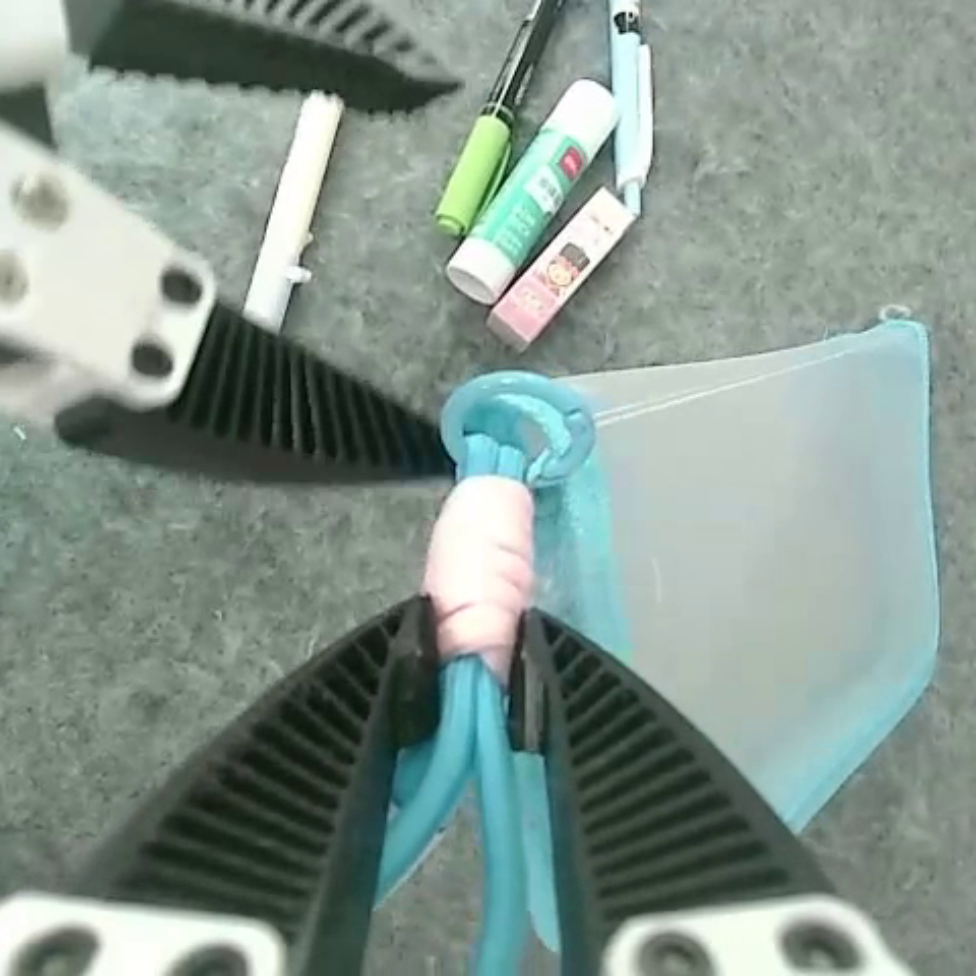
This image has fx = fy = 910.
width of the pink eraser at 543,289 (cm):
1.7
